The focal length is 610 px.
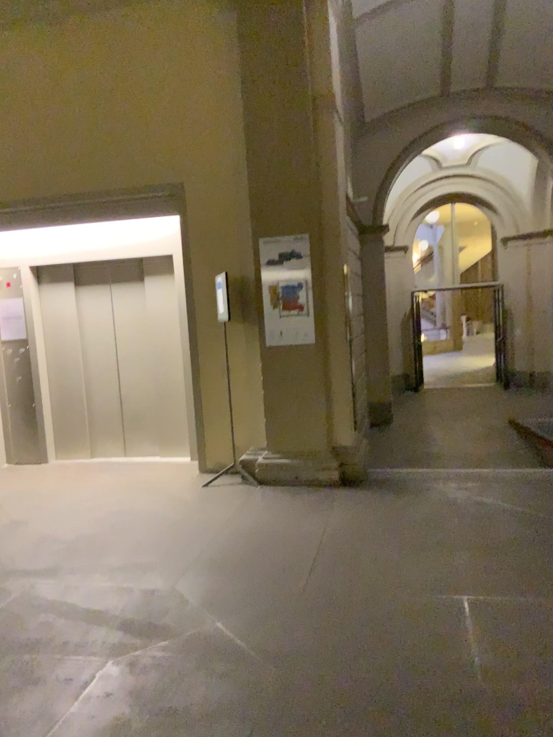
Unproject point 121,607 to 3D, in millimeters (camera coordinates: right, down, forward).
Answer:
(-770, 1233, 3051)

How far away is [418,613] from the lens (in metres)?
2.80

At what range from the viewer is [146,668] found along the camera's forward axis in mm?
2512

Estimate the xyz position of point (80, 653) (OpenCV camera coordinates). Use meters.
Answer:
(-0.85, 1.27, 2.66)

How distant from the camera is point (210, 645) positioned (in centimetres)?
265

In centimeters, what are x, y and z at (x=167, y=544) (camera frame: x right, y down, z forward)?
(-68, 116, 385)

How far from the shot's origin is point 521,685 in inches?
88.8

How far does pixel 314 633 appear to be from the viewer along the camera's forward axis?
2.69 m

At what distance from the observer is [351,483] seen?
16.1 feet

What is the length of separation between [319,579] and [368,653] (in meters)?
0.73

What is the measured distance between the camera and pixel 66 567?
141 inches

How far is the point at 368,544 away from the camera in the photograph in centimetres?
365

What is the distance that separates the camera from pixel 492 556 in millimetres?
3371

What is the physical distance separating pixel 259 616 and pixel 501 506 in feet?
6.67
